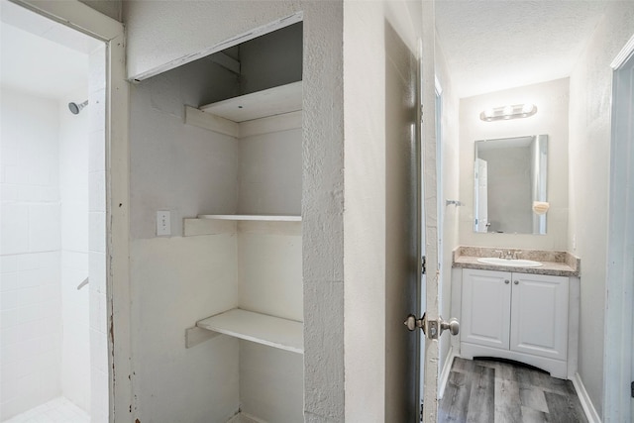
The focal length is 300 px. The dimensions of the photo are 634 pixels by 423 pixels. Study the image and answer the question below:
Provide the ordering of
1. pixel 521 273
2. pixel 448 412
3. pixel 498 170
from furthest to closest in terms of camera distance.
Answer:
pixel 498 170 > pixel 521 273 > pixel 448 412

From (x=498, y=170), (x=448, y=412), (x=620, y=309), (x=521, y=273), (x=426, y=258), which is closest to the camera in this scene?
(x=426, y=258)

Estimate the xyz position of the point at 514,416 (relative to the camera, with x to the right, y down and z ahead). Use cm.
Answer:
(134, 139, 205)

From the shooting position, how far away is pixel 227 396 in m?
1.79

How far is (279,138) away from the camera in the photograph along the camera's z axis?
1.72 metres

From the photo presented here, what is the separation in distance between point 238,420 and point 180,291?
3.08ft

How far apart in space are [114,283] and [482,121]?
3506 mm

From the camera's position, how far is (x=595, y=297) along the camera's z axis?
2.01 metres

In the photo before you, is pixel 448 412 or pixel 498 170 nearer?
pixel 448 412

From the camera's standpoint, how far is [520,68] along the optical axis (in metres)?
2.67

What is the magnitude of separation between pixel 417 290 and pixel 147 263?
1.25 metres

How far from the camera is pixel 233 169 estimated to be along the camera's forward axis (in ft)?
6.07

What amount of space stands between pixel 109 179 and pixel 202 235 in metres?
0.54

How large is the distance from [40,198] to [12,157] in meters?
0.32

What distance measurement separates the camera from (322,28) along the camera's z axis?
747mm

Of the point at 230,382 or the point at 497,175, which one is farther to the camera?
the point at 497,175

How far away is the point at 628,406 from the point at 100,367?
2722mm

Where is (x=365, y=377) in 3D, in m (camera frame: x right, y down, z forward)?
(0.13, 0.46, 0.84)

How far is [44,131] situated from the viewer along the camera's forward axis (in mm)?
2289

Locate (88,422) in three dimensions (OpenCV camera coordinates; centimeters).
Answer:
(-158, 146, 209)

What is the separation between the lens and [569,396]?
2279mm

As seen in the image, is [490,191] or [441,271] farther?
[490,191]

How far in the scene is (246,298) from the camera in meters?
1.85
